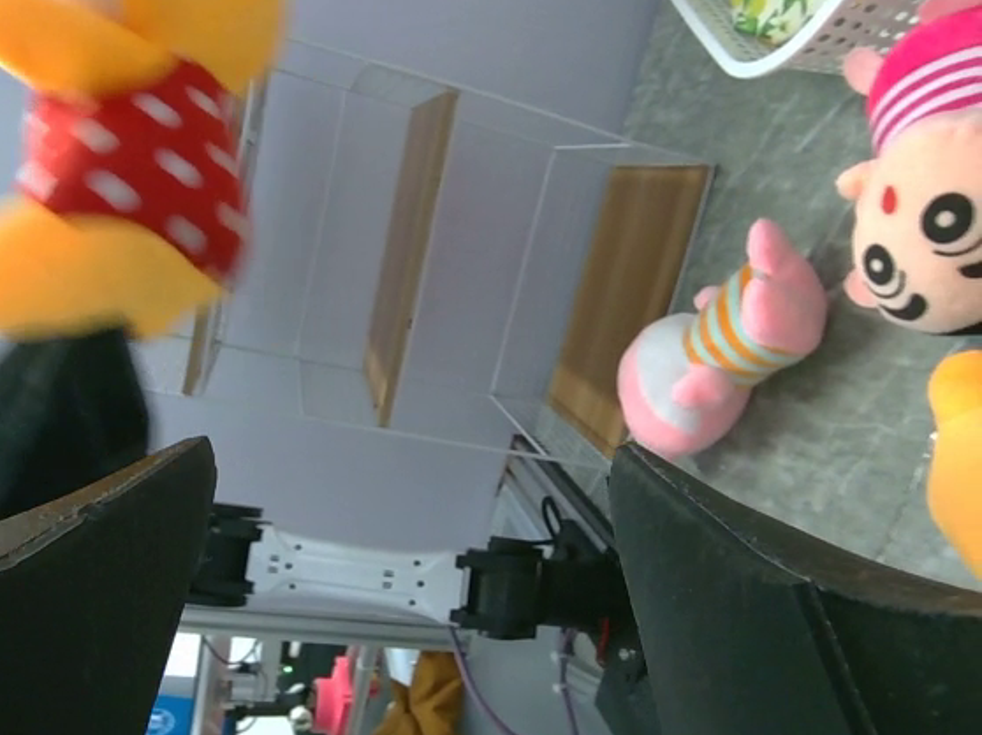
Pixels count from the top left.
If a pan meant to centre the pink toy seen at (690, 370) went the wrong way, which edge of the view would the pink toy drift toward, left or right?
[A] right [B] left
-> [A] right
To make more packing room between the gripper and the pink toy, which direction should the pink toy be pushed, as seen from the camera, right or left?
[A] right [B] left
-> [A] right
